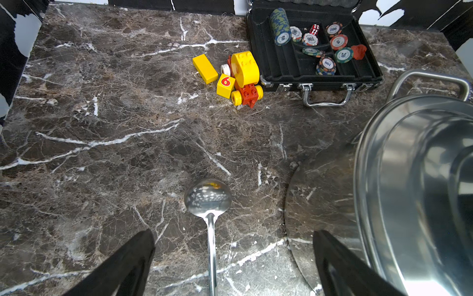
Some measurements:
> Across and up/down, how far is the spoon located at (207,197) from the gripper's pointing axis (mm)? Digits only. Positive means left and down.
(+36, +85)
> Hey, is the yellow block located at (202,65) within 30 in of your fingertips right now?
Yes.
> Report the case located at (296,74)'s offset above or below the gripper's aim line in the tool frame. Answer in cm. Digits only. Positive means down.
-4.9
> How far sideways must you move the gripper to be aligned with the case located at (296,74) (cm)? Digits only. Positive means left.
-14.2
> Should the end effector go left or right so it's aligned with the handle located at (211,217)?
left
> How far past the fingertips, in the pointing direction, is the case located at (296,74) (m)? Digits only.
0.331
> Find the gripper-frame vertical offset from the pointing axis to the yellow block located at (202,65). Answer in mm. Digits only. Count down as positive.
-68
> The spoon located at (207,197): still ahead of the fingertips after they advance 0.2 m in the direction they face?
No.
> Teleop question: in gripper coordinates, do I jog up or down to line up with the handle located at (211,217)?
down
